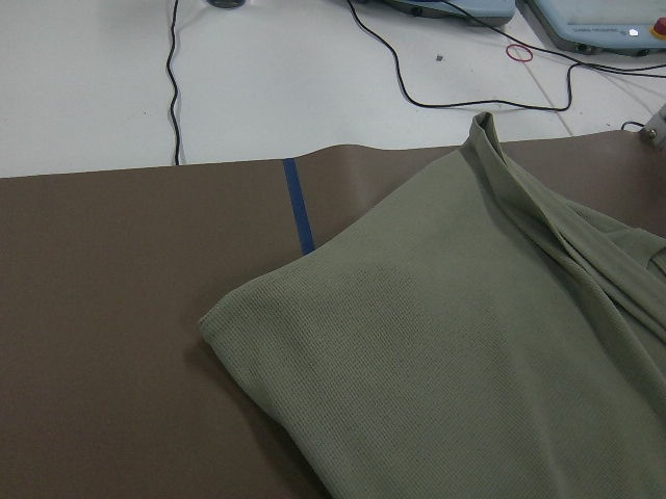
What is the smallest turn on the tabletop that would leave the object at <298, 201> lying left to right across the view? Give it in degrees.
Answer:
78°
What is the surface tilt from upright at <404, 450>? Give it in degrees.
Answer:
90°
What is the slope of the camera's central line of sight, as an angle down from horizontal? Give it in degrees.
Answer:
56°
